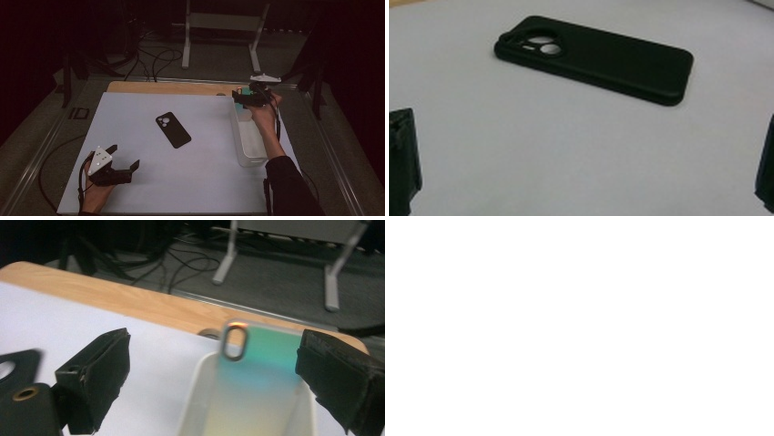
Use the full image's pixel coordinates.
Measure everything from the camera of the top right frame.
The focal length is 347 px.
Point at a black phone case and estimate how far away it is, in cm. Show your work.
Location: (601, 59)
Opposite edges: (506, 31), (687, 81)
Size in the image = √((687 − 506)² + (81 − 31)²) = 188 px
Actual size ≈ 16.2 cm
Depth = focal length × actual size / size in the image = 347 × 16.2 / 188 = 29.9 cm
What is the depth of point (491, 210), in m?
0.19
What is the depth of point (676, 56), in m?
0.30
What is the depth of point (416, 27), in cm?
34.2
